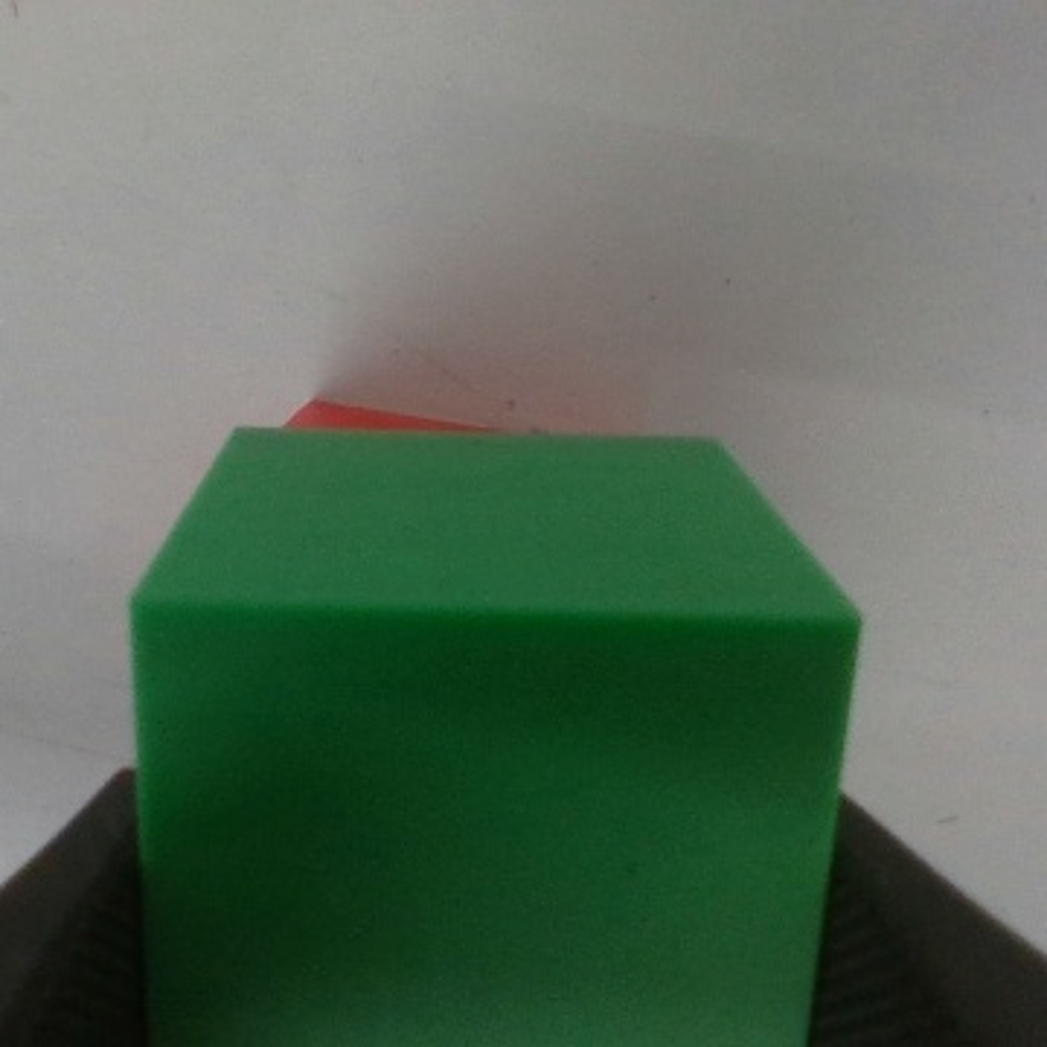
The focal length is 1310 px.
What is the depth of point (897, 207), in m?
0.191
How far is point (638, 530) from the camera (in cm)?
12.2
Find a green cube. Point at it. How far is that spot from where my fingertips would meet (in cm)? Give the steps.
Where the fingertips would meet: at (468, 872), depth: about 11.9 cm
Green cube: at (495, 638), depth: about 9.9 cm
Forward = object depth - fingertip depth = 9.9 - 11.9 = -2.0 cm
Right of the fingertips: about 0.1 cm
Down from the fingertips: about -2.3 cm
Total distance = sqrt(forward^2 + right^2 + down^2) = sqrt((-2.0)^2 + 0.1^2 + (-2.3)^2) = 3.0 cm
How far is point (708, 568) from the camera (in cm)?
11.0
